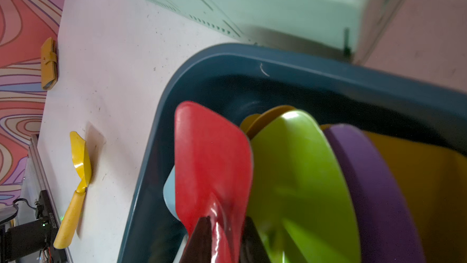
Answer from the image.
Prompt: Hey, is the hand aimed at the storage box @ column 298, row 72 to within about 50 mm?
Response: No.

